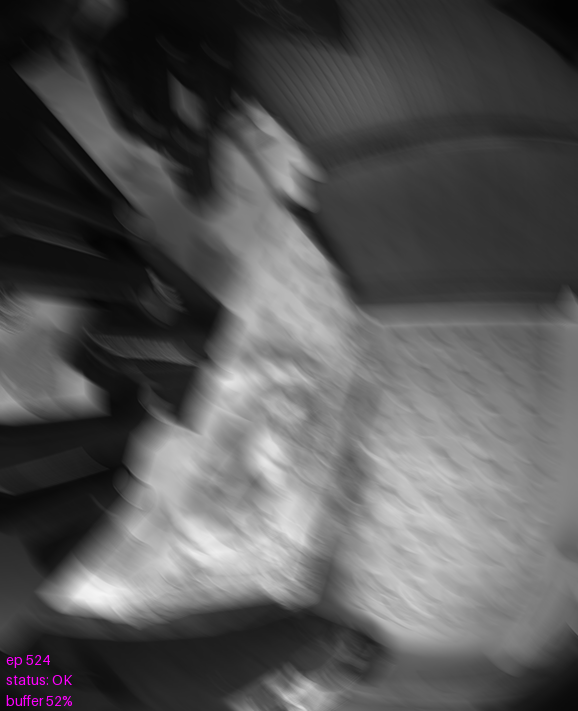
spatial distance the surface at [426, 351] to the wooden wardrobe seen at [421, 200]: 56.9 inches
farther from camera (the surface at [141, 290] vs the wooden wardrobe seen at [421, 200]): The wooden wardrobe seen at [421, 200]
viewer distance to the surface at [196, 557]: 23.2 inches
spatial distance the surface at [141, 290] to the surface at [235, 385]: 26.0 inches
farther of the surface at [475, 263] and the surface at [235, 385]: The surface at [475, 263]
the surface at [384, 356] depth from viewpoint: 83.3 inches
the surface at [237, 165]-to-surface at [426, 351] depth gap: 61.8 inches
